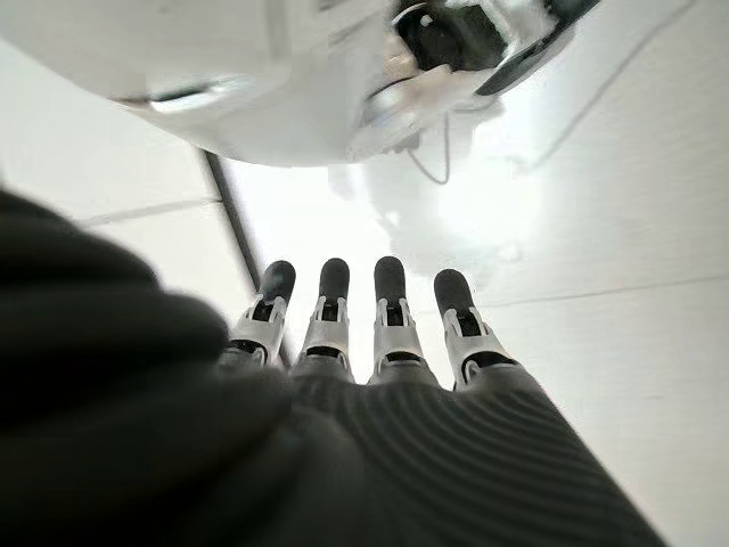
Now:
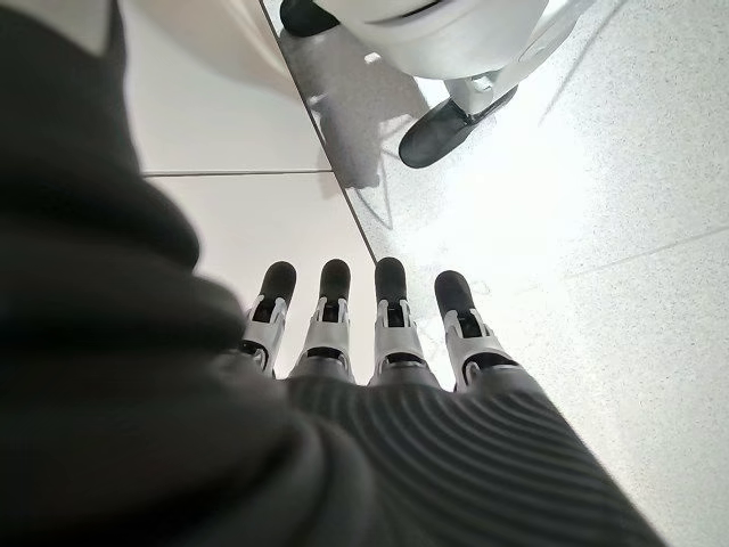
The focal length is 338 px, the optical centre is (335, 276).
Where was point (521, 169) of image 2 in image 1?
[395, 218]
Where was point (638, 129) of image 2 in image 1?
[486, 204]
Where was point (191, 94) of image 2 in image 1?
[65, 165]
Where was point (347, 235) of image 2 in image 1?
[232, 256]
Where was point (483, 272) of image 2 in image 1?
[361, 296]
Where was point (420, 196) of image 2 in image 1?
[318, 225]
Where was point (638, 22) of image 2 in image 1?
[497, 113]
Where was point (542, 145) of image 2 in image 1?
[413, 202]
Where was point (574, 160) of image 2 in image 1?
[436, 219]
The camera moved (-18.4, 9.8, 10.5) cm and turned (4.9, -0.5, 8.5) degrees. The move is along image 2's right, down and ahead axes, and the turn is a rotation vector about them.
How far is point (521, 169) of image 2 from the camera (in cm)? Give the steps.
Match in image 1: (395, 218)
Lens distortion: small
Corrected for the turn = (395, 218) rotated by (-4.9, 0.5, -8.5) degrees = (390, 239)
Shift in x = 390 - 521 = -131 px
Pixels from centre = 390 - 335 = 55 px
Depth = (focal length × move right - pixels from centre × move ahead) / shift = (338 × (-18.4) - 55 × 10.5) / (-131) = (-6219.2 - 577.5) / (-131) = -6796.7 / (-131) = 51.9 cm
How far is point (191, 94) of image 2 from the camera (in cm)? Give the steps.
Match in image 1: (65, 165)
Lens distortion: small
Corrected for the turn = (65, 165) rotated by (-4.9, 0.5, -8.5) degrees = (64, 236)
Shift in y = 236 - 94 = 142 px
Pixels from centre = 236 - 276 = -40 px
Depth = (focal length × move down - pixels from centre × move ahead) / shift = (338 × 9.8 - (-40) × 10.5) / 142 = (3312.4 - (-420)) / 142 = 3732.4 / 142 = 26.3 cm
